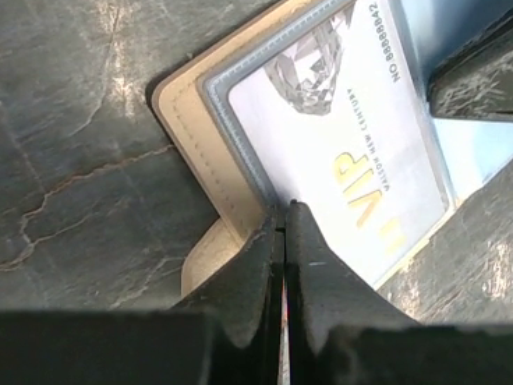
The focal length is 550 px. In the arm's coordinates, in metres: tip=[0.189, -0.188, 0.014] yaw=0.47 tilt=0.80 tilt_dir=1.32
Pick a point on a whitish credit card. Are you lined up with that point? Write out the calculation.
Whitish credit card: pixel (335, 124)
Where the gripper would land if it went straight down: (267, 209)
Gap right in the image ≈ 0.020 m
Gap up in the image ≈ 0.024 m
Image right, in the arm's axes = (cos(yaw), sin(yaw)) = (cos(0.47), sin(0.47)) = (0.892, 0.453)
Image up, in the arm's axes = (-sin(yaw), cos(yaw)) = (-0.453, 0.892)
Move = gap right * image right + gap up * image up = 0.020 * (0.892, 0.453) + 0.024 * (-0.453, 0.892) = (0.007, 0.030) m
Goal = tip + move = (0.189, -0.188) + (0.007, 0.030) = (0.196, -0.158) m
Length of the move = sqrt(0.007^2 + 0.030^2) = 0.031 m
Lined up (within 0.02 m)? 0.031 >= 0.02, so no
